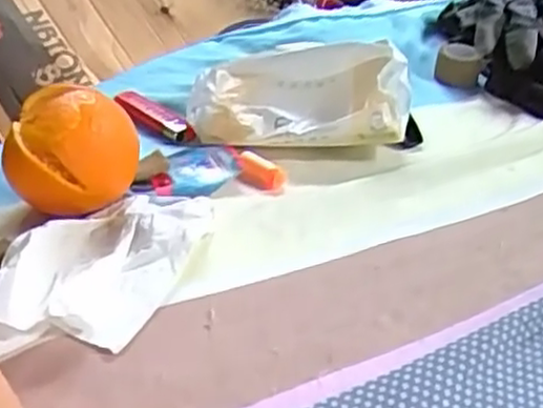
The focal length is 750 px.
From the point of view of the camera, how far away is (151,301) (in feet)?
1.217

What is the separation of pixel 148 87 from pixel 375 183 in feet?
0.736

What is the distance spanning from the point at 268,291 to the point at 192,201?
88 millimetres

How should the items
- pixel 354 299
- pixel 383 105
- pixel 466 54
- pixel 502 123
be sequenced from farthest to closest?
pixel 466 54, pixel 502 123, pixel 383 105, pixel 354 299

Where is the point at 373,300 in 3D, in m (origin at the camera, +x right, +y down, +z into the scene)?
(0.052, 0.049, 0.385)

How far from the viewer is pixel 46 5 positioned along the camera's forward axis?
225.1 cm

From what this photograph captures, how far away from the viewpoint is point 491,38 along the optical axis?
2.073ft

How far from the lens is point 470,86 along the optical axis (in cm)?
65.2

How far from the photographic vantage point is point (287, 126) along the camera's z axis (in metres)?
0.512

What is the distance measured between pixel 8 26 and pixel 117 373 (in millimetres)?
1978

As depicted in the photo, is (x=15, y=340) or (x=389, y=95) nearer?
(x=15, y=340)

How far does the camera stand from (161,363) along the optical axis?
0.338 meters

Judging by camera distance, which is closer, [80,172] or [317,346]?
[317,346]

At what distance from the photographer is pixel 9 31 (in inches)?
82.74

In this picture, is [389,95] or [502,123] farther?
[502,123]

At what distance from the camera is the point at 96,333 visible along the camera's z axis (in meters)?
0.345

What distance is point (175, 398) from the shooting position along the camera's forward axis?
1.059ft

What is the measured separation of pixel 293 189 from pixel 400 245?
85 millimetres

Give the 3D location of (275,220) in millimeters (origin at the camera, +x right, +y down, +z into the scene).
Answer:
(3, 10, 451)

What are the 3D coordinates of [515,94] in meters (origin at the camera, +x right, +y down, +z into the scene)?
(0.202, -0.091, 0.626)

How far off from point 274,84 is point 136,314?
0.250m

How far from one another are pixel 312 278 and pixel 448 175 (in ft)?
0.483

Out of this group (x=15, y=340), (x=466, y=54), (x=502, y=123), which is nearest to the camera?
(x=15, y=340)
